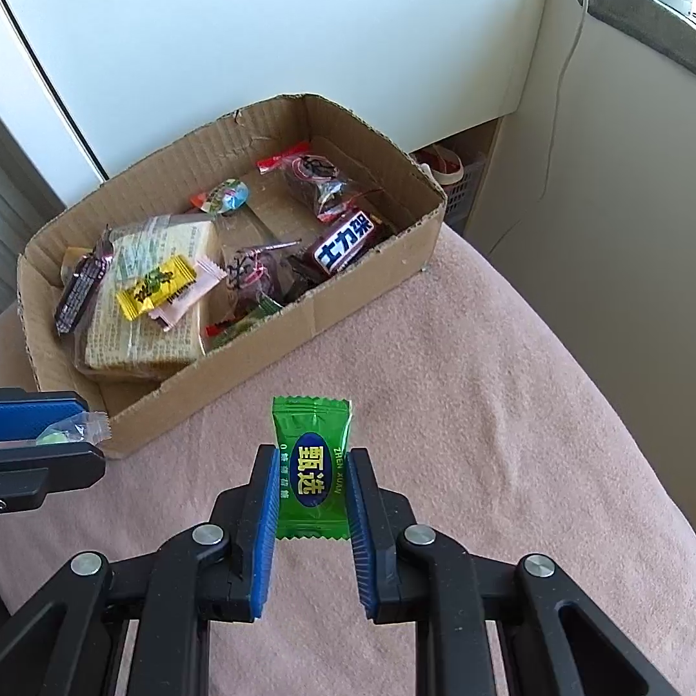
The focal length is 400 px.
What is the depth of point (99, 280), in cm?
22.4
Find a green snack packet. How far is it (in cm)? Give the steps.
Location: (310, 424)
Edge pixels: (310, 536), (312, 397)
Size in pixels = √((312 − 310)² + (536 − 397)²) = 139 px
Physical size ≈ 4.5 cm
Depth = focal length × physical size ÷ size in pixels = 400 × 4.5 ÷ 139 = 12.9 cm
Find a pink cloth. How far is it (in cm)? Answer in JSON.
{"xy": [478, 418], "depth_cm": 22.1}
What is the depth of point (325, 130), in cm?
28.3
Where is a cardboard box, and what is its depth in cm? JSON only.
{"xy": [228, 147], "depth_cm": 28.2}
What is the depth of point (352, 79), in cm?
33.4
